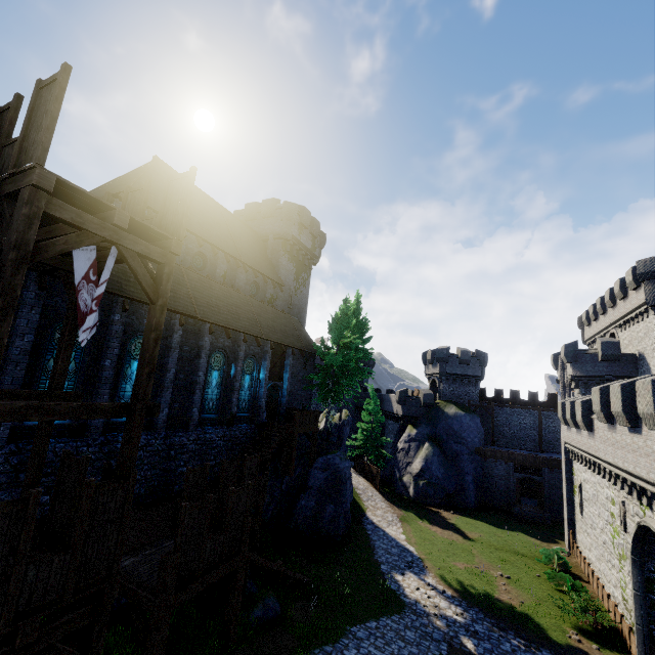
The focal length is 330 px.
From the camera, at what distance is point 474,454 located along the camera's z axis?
36.3 m

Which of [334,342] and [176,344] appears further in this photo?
[334,342]

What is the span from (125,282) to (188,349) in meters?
4.77

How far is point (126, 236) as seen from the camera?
7.58 meters

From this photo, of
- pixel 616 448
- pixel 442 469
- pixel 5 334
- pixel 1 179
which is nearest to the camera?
pixel 5 334

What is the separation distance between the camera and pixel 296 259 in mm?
33688

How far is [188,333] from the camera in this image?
17.8 meters

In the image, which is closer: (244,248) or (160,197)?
(160,197)

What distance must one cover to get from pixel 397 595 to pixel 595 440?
1442 cm

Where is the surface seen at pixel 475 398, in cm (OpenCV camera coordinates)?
(1919, 923, 4250)

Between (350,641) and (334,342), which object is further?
(334,342)

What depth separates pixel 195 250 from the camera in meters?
22.0

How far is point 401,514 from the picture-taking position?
2967 centimetres

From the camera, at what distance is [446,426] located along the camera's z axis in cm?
3869

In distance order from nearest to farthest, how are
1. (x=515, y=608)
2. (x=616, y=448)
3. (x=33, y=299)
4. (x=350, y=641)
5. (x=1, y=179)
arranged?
(x=1, y=179), (x=33, y=299), (x=350, y=641), (x=616, y=448), (x=515, y=608)

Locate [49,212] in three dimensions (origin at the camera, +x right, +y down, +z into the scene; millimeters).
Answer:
(-5296, -2195, 6242)

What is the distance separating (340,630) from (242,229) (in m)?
28.0

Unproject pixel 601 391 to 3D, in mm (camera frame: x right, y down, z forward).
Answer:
(14002, 3271, 16750)

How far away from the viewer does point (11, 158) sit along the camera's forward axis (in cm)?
663

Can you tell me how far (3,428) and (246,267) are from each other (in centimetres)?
1757

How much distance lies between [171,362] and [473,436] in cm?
3397

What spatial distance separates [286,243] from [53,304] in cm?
2195

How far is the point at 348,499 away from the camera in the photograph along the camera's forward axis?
985 inches
